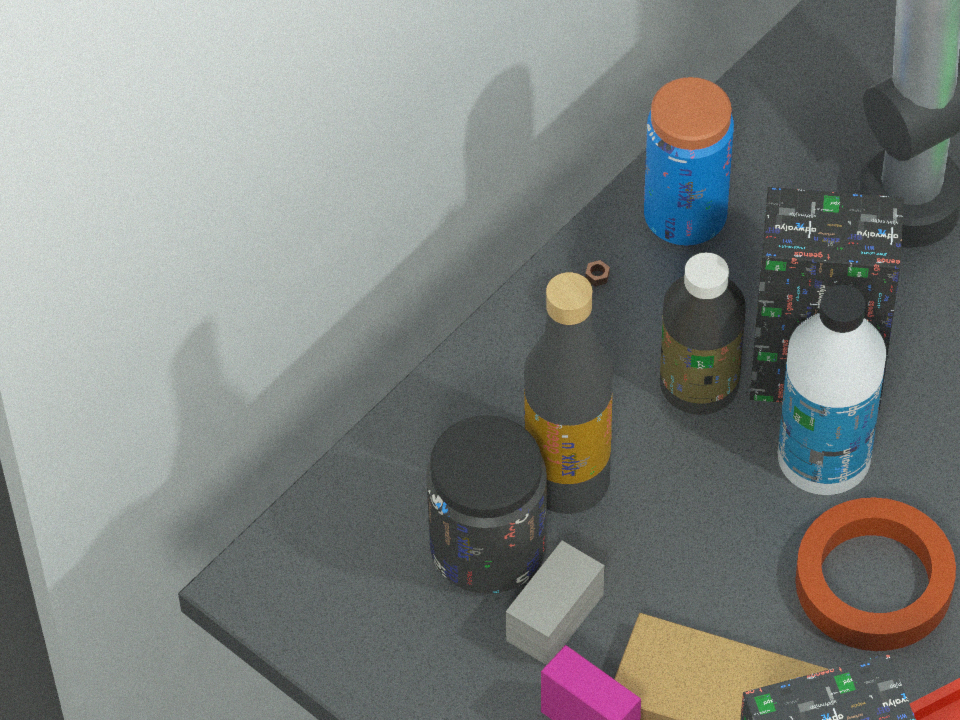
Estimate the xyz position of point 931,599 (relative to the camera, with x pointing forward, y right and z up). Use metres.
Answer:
(2.391, 0.308, -0.163)

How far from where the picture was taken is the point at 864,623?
238.1cm

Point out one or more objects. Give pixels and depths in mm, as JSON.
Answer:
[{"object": "box", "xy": [820, 261], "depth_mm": 2361}]

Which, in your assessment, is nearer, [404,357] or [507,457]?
[507,457]

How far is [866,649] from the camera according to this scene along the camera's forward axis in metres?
2.396

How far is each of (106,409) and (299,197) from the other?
21.2 centimetres

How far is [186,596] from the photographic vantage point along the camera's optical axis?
243.0 centimetres

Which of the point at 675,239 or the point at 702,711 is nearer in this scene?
the point at 702,711

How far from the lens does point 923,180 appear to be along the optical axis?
8.325ft

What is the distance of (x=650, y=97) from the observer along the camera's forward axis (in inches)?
116.86

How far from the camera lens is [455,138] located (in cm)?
271.4

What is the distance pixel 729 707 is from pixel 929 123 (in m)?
0.444

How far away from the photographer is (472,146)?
274.6 cm

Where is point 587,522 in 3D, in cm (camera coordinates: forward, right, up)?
(245.7, 7.5, -11.4)

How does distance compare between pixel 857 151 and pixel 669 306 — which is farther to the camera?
pixel 857 151

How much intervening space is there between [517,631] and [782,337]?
0.915 ft

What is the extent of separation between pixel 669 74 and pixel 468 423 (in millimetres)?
689

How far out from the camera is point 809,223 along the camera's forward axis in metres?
2.378
